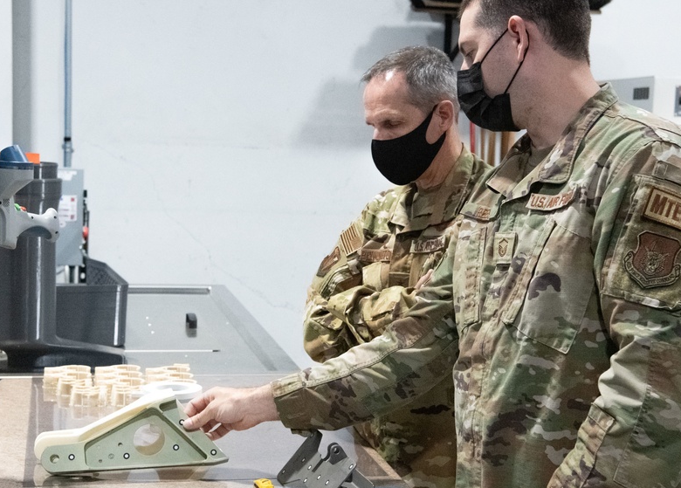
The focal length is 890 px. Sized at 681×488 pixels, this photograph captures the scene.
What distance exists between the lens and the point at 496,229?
1.43 meters

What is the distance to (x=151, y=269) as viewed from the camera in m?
4.58

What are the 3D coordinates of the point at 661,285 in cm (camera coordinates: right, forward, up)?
(41, 114, -5)

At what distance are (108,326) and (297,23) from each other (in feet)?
8.11

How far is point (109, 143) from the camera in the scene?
4.45m

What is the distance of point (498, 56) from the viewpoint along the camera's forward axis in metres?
1.46

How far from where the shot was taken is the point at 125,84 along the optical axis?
175 inches

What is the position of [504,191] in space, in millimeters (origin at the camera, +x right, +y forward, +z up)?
(265, 1457, 85)

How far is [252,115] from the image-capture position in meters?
4.63

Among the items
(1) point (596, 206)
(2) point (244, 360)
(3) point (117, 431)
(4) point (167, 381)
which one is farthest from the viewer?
(2) point (244, 360)

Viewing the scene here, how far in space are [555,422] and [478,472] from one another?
0.17 meters

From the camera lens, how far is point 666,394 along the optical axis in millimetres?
1114

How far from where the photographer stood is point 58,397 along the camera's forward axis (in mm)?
2003

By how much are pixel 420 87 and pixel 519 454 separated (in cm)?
103

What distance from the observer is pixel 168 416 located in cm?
161

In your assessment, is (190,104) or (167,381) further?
(190,104)

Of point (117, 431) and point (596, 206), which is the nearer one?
point (596, 206)

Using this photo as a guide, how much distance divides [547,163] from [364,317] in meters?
0.78

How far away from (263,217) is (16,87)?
1.39 metres

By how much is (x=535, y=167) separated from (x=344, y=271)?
0.94 meters

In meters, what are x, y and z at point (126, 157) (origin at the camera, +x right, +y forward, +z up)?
(-1.09, 4.48, 0.44)

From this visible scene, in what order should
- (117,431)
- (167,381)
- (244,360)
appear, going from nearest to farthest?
(117,431), (167,381), (244,360)
